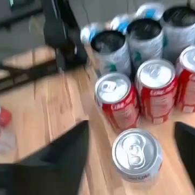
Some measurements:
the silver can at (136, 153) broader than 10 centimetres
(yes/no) no
